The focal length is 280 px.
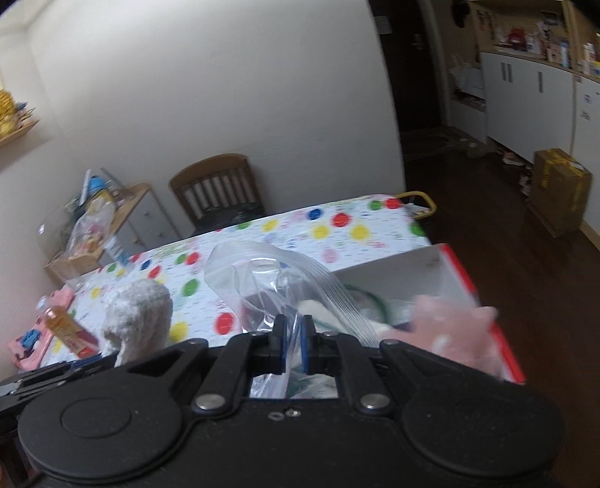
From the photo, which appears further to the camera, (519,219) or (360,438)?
(519,219)

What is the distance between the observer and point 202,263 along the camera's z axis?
0.645 meters

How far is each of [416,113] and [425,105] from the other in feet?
0.489

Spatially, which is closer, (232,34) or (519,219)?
(232,34)

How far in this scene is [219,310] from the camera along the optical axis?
0.513m

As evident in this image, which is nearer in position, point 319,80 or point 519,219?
point 319,80

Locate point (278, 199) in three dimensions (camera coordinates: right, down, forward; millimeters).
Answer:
(-79, -288, 1405)

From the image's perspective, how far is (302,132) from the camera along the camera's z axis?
3.923 ft

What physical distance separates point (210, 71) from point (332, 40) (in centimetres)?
53.9

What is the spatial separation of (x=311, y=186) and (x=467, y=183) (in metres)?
1.290

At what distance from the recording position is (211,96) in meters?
1.056

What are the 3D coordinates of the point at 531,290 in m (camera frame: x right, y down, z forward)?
(1.170, 0.170, 1.000)

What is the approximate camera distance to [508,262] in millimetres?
1169

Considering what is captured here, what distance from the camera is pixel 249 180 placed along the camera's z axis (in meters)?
1.214

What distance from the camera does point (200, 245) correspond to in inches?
27.74

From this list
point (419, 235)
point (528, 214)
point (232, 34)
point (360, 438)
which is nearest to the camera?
point (360, 438)

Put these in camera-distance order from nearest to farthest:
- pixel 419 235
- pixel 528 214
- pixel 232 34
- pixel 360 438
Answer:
pixel 360 438 → pixel 419 235 → pixel 232 34 → pixel 528 214

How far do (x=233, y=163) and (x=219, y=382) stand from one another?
1.231 metres

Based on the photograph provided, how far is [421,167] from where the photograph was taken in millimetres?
2081

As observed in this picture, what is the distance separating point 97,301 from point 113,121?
0.933m

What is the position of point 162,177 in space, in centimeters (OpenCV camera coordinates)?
(-67.5, -39.8, 127.9)

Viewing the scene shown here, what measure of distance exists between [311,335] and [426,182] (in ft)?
7.041

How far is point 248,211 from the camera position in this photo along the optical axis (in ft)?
4.126
